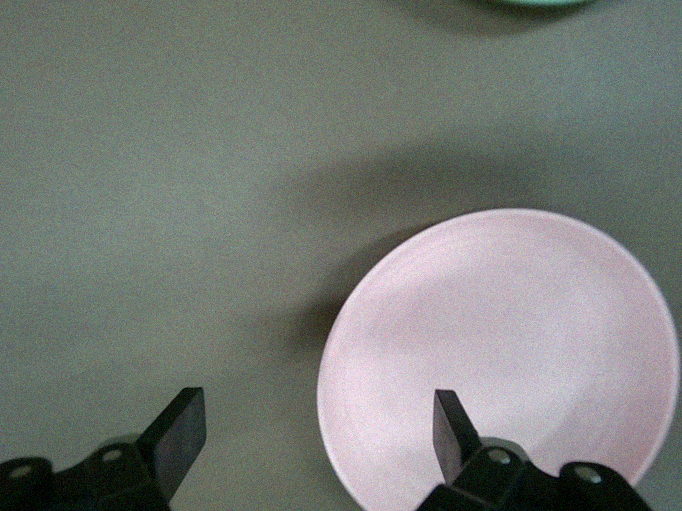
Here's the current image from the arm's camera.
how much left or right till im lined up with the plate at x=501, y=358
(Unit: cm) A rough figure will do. 10 to the right
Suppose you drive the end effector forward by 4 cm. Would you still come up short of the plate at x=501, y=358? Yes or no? Yes
